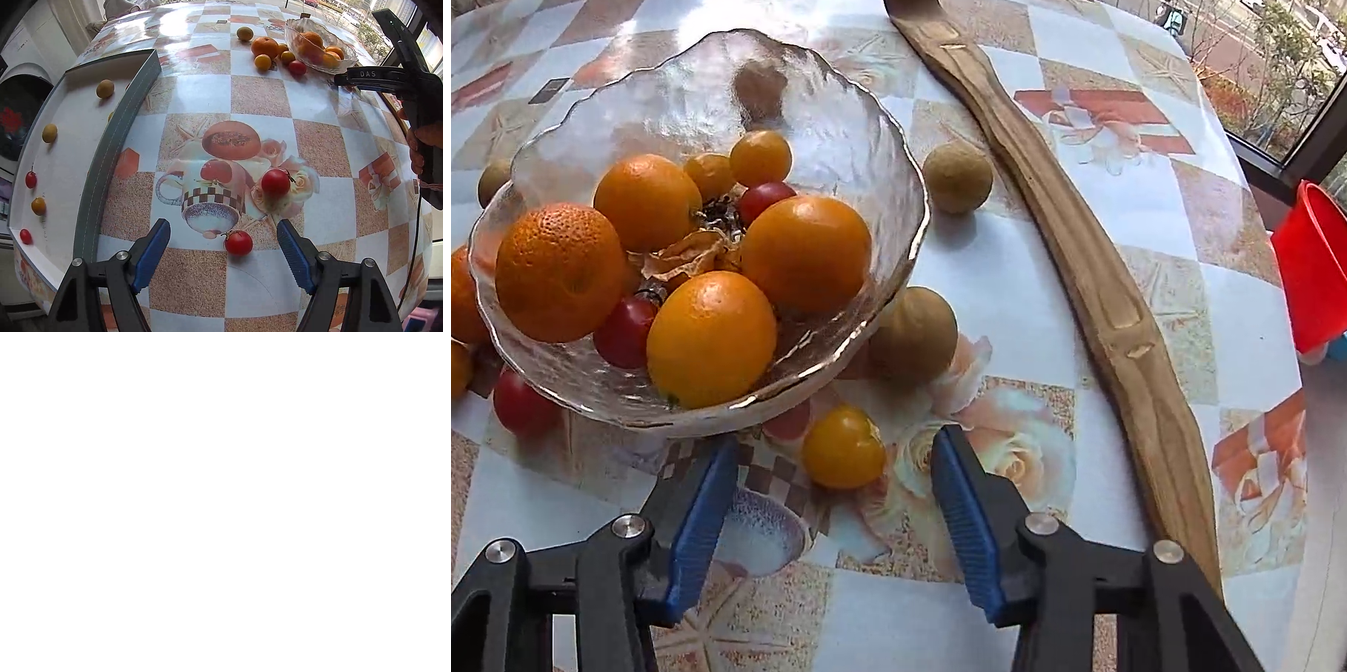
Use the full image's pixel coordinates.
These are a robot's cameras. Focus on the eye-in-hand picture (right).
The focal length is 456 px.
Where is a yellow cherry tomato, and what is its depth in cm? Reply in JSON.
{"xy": [844, 448], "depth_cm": 11.0}
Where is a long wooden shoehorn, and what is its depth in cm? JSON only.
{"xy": [1081, 263], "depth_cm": 13.8}
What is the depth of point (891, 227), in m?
0.115
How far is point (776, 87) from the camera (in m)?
0.142
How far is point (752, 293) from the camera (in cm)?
11.3
